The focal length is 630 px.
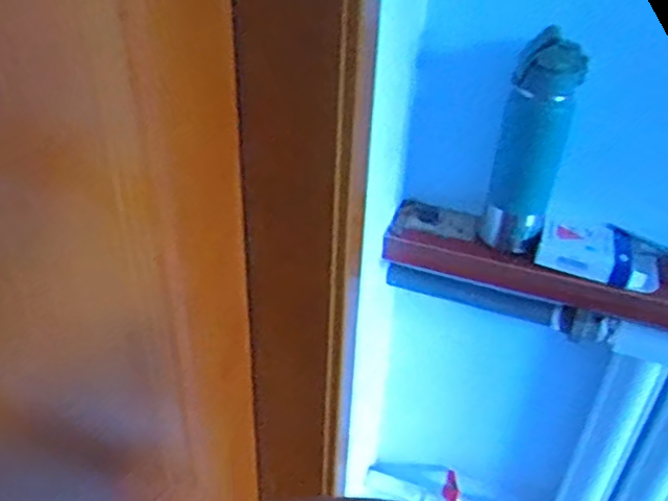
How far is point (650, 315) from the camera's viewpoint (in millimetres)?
814

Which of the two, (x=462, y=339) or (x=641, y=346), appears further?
(x=462, y=339)

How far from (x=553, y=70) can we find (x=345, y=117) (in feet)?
1.119

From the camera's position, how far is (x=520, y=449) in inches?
44.26

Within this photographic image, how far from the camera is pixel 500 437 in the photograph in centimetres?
113.1

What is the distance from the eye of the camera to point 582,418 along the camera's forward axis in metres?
1.026

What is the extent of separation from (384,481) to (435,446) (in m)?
0.140

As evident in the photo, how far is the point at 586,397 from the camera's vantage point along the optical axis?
994mm

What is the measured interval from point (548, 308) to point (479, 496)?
20.28 inches

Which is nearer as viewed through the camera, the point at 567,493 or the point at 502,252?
the point at 502,252

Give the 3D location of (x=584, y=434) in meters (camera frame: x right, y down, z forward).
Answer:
(0.418, 0.308, 1.048)

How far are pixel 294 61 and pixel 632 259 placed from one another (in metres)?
0.550

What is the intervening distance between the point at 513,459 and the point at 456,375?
0.676ft

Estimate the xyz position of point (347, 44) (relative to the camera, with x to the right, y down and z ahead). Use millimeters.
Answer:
(11, -169, 513)

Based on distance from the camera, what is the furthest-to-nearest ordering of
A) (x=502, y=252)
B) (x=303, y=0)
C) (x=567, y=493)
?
(x=567, y=493), (x=502, y=252), (x=303, y=0)

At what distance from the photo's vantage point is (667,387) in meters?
0.909

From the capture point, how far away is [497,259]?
0.844 meters

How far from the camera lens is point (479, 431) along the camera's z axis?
1.148 meters

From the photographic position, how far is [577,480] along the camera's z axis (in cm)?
110.9

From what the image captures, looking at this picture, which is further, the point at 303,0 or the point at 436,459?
the point at 436,459

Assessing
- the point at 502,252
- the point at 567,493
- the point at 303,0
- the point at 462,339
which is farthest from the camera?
the point at 567,493

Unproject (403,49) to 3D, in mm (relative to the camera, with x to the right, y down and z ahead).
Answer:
(92, -266, 831)

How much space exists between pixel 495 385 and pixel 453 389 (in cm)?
8.1
